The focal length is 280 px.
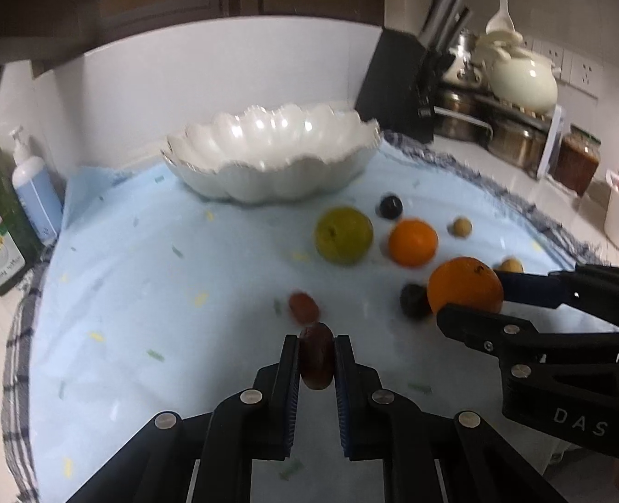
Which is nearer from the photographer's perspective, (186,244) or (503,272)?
(503,272)

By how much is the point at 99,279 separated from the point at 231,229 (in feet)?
0.49

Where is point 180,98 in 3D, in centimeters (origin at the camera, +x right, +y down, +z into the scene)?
(-21.0, -25.3, 37.8)

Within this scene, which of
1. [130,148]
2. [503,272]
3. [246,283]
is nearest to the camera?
[503,272]

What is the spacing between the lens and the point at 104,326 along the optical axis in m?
0.18

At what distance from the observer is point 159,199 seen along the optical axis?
34.0cm

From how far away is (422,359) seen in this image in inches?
6.56

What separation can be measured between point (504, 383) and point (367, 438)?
0.171 feet

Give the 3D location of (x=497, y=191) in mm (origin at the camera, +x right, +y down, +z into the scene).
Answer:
(292, -100, 365)

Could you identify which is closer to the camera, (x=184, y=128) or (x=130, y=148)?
(x=130, y=148)

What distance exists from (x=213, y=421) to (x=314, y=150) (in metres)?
0.41

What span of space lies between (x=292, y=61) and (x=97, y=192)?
413 mm

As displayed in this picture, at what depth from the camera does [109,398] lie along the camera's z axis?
0.14 metres

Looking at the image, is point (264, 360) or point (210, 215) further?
point (210, 215)

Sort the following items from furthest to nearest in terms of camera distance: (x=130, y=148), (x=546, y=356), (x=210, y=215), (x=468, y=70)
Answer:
(x=468, y=70) > (x=130, y=148) > (x=210, y=215) > (x=546, y=356)

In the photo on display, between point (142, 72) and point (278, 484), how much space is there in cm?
50.7

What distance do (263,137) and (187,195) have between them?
0.18 m

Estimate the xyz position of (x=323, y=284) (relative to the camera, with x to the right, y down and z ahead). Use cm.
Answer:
(1.1, 2.6, 22.2)

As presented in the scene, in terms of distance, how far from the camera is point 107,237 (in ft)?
0.94

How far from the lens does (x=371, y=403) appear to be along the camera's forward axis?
6.9 centimetres

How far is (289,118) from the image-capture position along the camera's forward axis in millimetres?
451

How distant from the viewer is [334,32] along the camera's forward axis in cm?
45.3

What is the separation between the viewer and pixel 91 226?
307 mm
